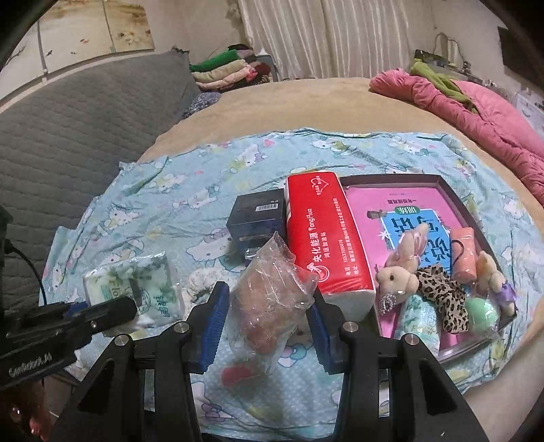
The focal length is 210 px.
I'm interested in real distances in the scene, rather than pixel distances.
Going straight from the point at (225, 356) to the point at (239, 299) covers 14.3 cm.
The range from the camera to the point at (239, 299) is 11.4 cm.
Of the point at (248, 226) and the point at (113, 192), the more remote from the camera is the point at (113, 192).
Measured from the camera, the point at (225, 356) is 20.7 cm away.
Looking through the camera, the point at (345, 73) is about 204.0 cm away.
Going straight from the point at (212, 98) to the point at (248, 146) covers 104.1 cm.
